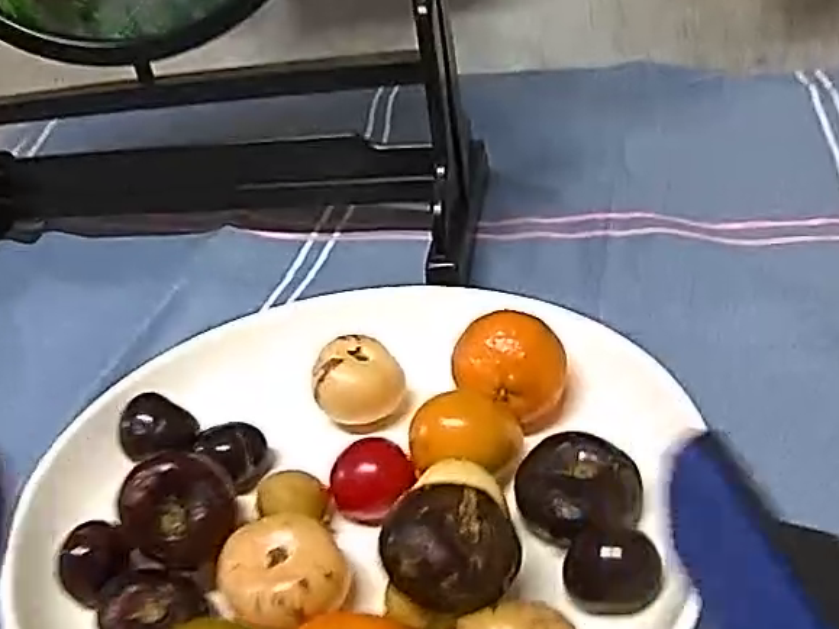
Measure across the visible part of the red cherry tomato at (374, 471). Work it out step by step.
True size ≈ 3.2 cm
Opposite edges: (340, 510), (398, 445)
Apparent size = √((398 − 340)² + (510 − 445)²) = 87 px
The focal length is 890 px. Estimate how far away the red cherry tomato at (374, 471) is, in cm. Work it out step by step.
Distance = focal length × true size ÷ apparent size = 890 × 3.2 ÷ 87 = 32.7 cm
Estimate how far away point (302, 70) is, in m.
0.470
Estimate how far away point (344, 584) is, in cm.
26.8
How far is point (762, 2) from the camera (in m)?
0.968
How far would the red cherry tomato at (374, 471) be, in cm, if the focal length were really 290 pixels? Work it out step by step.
Distance = focal length × true size ÷ apparent size = 290 × 3.2 ÷ 87 = 10.7 cm
